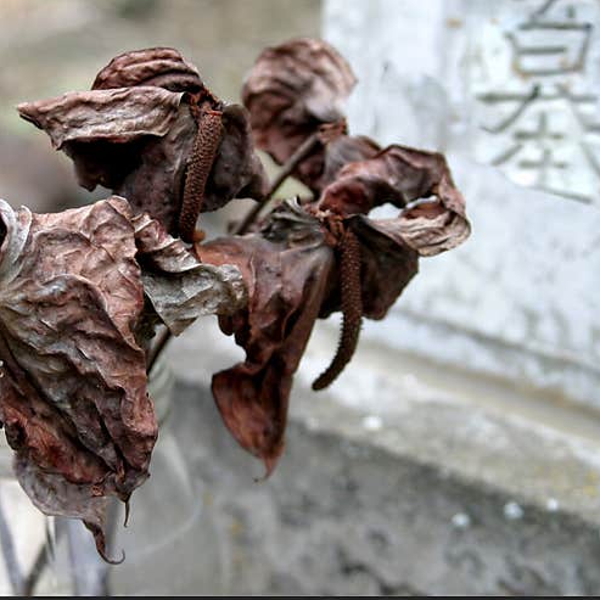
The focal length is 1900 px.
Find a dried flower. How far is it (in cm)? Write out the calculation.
Position in the image: (68, 341)
Edges: (59, 514), (76, 209)
Apparent size = √((76 - 59)² + (514 - 209)²) = 305 px
True size ≈ 7.1 cm
Depth = focal length × true size / apparent size = 1900 × 7.1 / 305 = 44.2 cm
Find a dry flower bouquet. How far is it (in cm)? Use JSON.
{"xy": [118, 258], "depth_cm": 43.7}
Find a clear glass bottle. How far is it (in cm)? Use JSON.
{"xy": [20, 544], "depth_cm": 54.9}
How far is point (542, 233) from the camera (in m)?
0.651
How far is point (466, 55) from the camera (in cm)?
64.5
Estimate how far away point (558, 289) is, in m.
0.655
